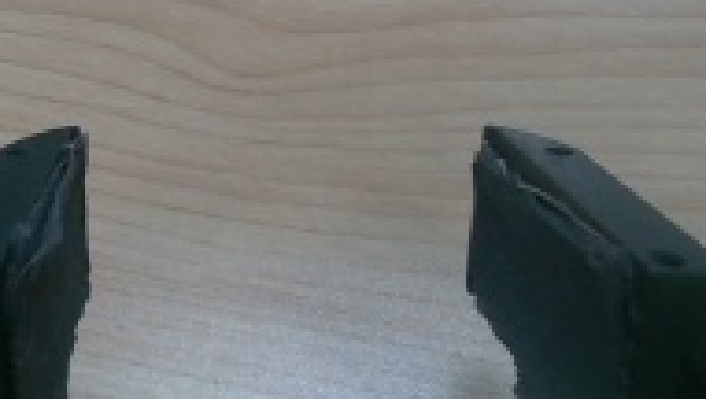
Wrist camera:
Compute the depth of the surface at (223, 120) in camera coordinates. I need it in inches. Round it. about 7 inches
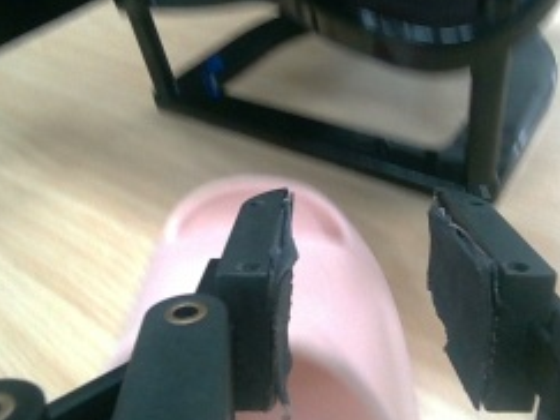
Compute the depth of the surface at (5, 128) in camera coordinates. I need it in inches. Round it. about 17 inches
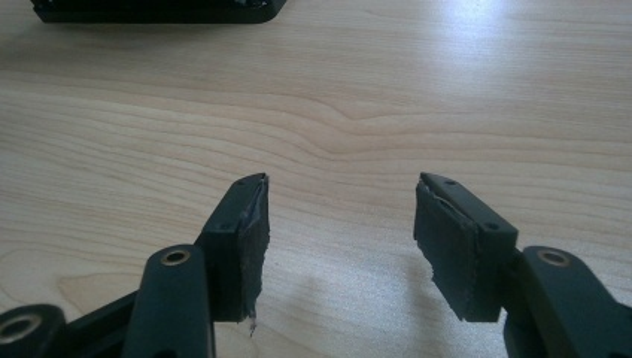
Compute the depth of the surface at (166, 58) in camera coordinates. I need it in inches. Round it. about 10 inches
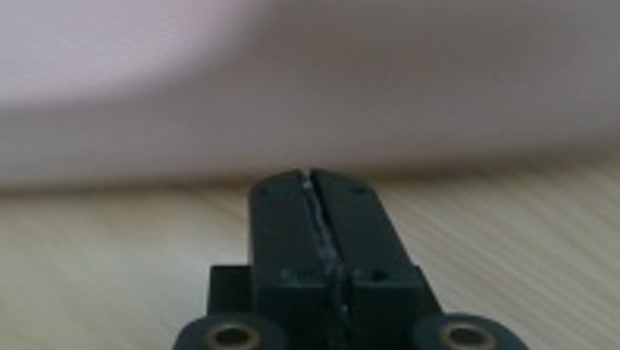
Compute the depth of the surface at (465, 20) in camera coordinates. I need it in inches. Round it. about 5 inches
